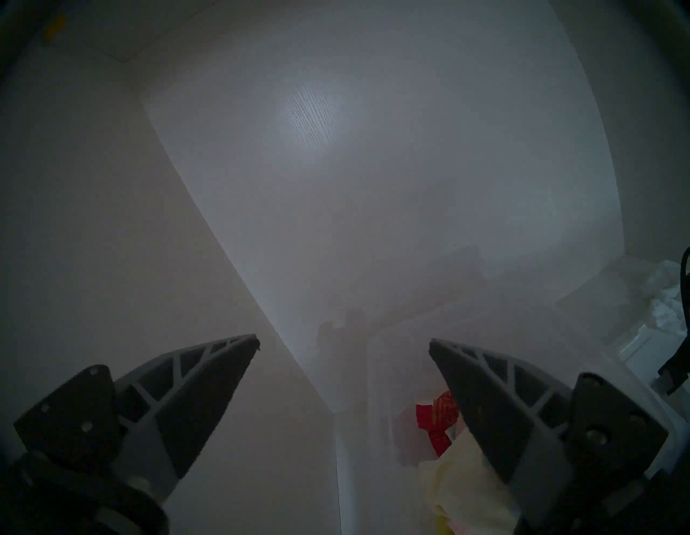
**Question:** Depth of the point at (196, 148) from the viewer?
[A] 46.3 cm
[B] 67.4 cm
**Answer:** A

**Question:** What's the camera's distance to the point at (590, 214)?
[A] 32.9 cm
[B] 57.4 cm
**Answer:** B

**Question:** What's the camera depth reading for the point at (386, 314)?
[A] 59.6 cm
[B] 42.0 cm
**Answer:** A

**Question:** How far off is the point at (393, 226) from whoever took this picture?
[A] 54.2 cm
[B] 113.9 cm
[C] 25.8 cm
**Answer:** A

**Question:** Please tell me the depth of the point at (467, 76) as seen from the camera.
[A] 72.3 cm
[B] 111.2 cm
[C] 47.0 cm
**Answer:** C

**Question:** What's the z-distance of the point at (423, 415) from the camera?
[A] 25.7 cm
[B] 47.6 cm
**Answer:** B

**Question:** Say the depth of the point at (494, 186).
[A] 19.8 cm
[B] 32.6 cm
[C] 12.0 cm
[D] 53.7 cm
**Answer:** D

